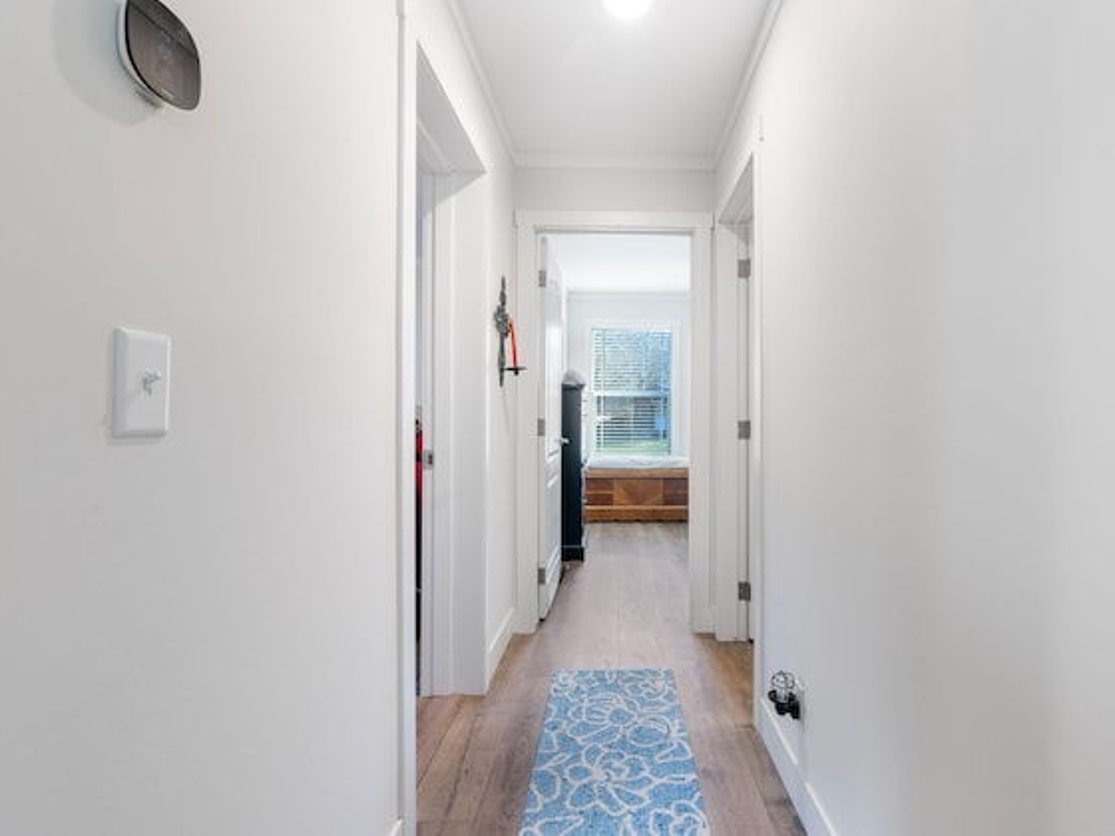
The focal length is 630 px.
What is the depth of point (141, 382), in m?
0.686
